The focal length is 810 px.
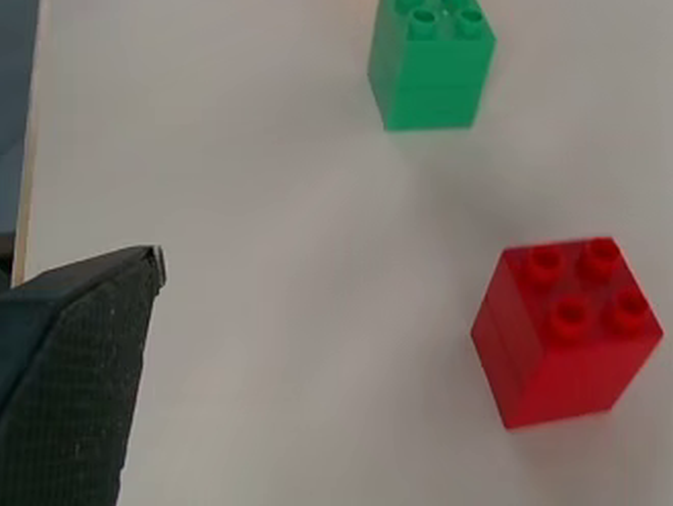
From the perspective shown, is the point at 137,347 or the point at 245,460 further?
the point at 245,460

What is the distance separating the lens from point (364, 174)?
0.824 ft

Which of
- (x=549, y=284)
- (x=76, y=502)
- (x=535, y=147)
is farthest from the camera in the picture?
(x=535, y=147)

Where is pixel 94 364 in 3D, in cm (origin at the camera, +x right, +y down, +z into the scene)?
(-2.4, 1.1, 8.4)

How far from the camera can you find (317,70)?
279 millimetres

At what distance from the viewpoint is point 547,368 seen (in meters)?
0.179

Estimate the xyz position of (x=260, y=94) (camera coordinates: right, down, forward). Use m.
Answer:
(-0.025, -0.053, 0.269)

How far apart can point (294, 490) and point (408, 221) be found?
8.8 cm

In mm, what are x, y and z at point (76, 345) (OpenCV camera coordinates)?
(-24, 9, 79)

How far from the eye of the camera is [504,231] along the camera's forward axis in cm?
24.1

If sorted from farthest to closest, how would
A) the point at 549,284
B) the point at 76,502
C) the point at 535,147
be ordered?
1. the point at 535,147
2. the point at 549,284
3. the point at 76,502

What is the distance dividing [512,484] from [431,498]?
0.79 inches

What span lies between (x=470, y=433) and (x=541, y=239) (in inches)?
2.74

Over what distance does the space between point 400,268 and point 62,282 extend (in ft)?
0.500

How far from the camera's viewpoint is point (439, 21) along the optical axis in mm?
238

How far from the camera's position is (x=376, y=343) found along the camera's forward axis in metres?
0.214

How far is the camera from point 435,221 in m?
0.242

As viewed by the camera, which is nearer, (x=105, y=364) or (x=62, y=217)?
(x=105, y=364)

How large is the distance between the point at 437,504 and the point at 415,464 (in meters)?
0.011

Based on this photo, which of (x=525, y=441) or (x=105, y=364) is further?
(x=525, y=441)

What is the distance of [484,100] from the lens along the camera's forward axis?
0.278m

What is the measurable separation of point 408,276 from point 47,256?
0.322 feet

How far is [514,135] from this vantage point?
0.268 metres
